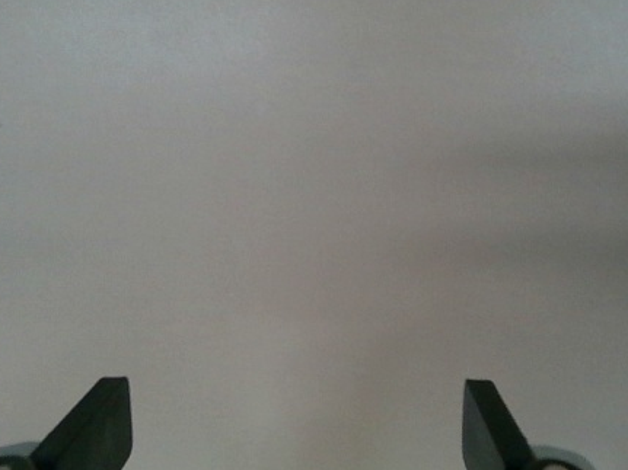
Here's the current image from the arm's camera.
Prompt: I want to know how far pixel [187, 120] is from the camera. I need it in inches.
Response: 23.8 in

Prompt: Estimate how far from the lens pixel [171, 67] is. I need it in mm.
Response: 591 mm

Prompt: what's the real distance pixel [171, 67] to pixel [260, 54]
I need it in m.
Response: 0.096 m

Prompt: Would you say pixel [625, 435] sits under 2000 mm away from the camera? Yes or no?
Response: yes

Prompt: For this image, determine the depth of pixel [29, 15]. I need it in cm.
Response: 58.8 cm

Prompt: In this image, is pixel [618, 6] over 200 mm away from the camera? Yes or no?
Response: yes

